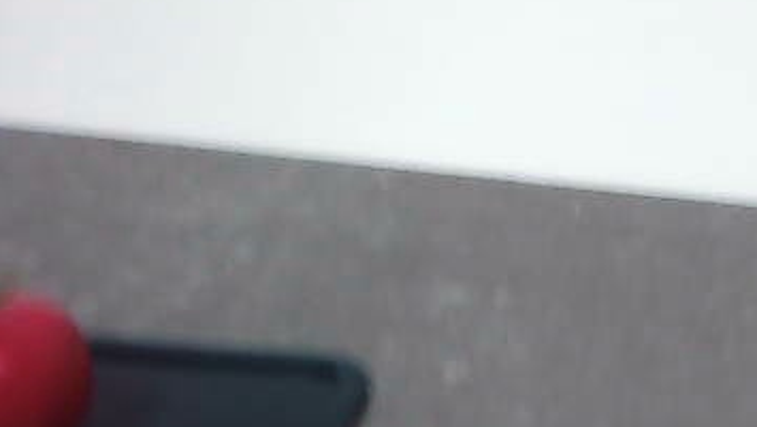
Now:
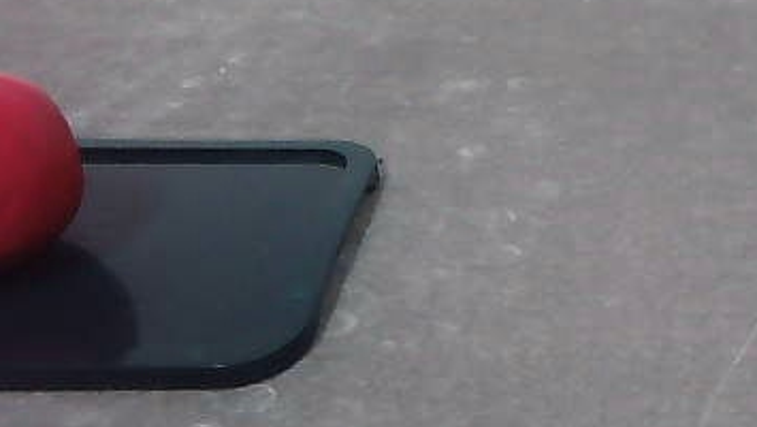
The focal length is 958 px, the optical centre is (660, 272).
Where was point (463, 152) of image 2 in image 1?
[448, 372]
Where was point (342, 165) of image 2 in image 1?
[333, 382]
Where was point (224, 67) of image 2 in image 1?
[232, 261]
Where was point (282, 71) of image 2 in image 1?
[286, 270]
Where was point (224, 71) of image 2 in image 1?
[232, 266]
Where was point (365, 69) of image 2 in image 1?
[364, 273]
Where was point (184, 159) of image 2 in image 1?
[185, 361]
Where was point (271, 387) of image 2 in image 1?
out of view
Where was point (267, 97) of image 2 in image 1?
[269, 297]
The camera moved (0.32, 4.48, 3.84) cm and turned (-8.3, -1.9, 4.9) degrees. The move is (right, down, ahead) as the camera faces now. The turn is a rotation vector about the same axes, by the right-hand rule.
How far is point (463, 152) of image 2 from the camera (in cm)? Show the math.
Match in image 1: (448, 372)
Lens distortion: small
With the camera's turn undone = (448, 372) rotated by (8.3, 1.9, -4.9) degrees = (486, 249)
Parallax in y = 249 - 152 = 97 px
Pixels from centre = 249 - 272 = -23 px
Depth = (focal length × move down - pixels from centre × move ahead) / parallax = (958 × 4.48 - (-23) × 3.84) / 97 = (4291.84 - (-88.32)) / 97 = 4380.16 / 97 = 45.2 cm
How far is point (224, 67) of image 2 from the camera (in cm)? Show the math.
Match in image 1: (232, 261)
Lens distortion: small
With the camera's turn undone = (232, 261) rotated by (8.3, 1.9, -4.9) degrees = (260, 158)
Parallax in y = 158 - 67 = 91 px
Pixels from centre = 158 - 272 = -114 px
Depth = (focal length × move down - pixels from centre × move ahead) / parallax = (958 × 4.48 - (-114) × 3.84) / 91 = (4291.84 - (-437.76)) / 91 = 4729.6 / 91 = 52.0 cm
